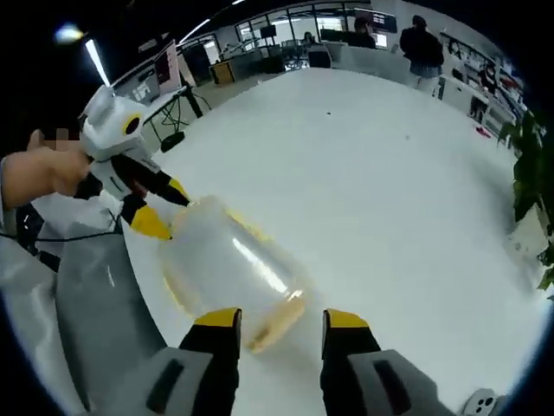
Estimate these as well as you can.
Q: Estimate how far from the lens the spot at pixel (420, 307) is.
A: 155 mm
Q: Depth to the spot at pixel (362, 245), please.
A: 218 mm
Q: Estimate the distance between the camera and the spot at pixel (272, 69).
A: 3451 mm
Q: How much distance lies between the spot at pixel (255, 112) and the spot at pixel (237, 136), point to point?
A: 144 mm
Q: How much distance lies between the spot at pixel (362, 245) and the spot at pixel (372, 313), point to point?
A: 88 mm
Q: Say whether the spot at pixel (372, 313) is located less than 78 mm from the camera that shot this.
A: no
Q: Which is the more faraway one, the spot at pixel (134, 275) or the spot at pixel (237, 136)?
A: the spot at pixel (237, 136)
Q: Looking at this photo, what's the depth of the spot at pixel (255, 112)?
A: 496 mm
